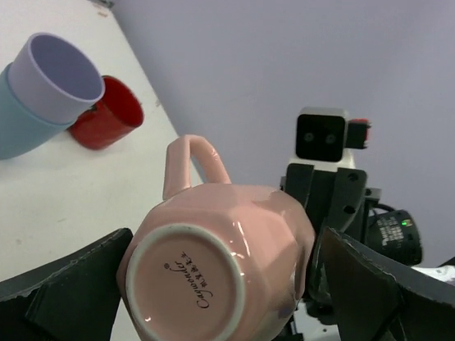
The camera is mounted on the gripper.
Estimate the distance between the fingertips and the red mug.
39.4cm

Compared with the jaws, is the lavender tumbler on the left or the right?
Left

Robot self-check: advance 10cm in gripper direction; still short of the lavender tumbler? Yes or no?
Yes

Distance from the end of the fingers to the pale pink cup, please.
4.0cm

